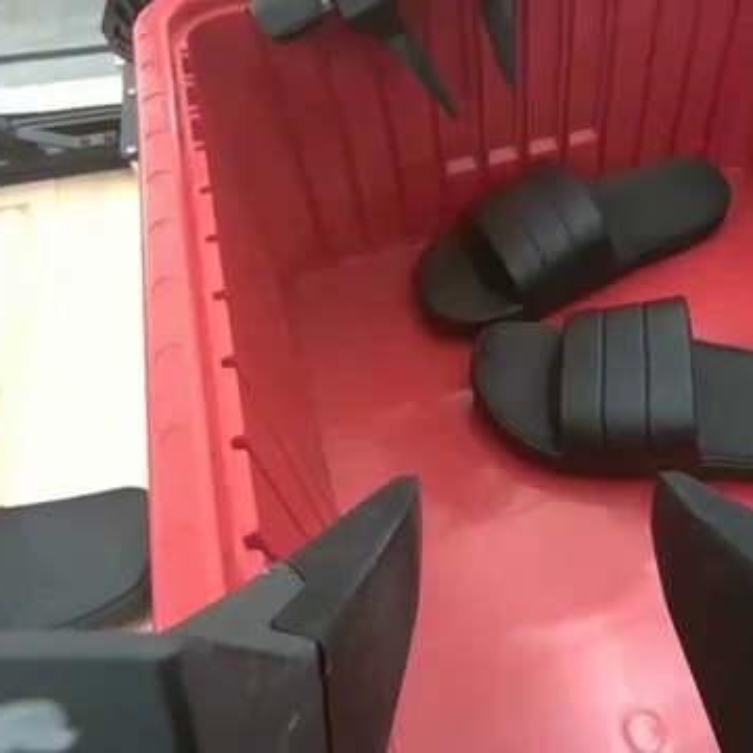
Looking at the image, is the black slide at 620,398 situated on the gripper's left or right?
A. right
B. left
A. right
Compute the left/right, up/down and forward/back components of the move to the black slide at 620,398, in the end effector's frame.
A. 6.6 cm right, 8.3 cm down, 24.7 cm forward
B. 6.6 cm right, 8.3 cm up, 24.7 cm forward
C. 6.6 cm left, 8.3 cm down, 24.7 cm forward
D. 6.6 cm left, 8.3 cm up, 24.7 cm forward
A. 6.6 cm right, 8.3 cm down, 24.7 cm forward
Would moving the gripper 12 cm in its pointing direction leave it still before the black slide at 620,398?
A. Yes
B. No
A. Yes
